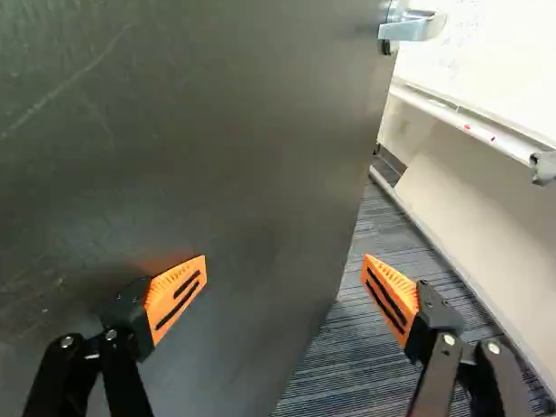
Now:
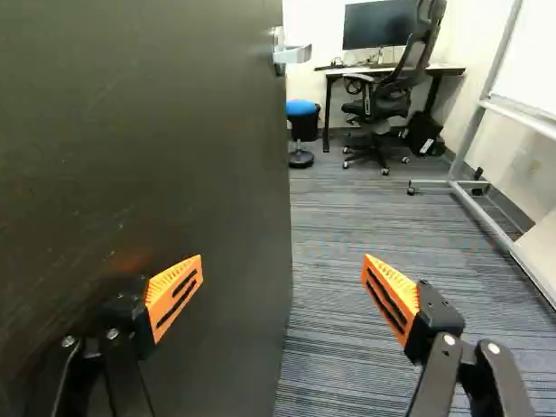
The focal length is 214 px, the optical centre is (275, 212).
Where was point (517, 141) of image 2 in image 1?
[392, 105]
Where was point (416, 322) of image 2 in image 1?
on the gripper
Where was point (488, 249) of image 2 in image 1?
[377, 196]
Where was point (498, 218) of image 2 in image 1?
[386, 171]
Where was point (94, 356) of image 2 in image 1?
on the gripper
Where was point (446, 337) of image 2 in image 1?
on the gripper
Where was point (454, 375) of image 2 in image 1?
on the gripper
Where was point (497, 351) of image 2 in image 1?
on the gripper
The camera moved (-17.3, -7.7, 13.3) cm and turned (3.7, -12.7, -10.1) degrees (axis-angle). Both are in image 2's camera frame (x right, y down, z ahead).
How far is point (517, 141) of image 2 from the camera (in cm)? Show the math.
In image 1: (392, 105)
Lens distortion: too large to triangulate
Depth by eye ≈ 134.5 cm
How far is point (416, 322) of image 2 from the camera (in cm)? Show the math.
In image 1: it moves with the camera, so can't triangulate
Depth by eye ≈ 11.0 cm
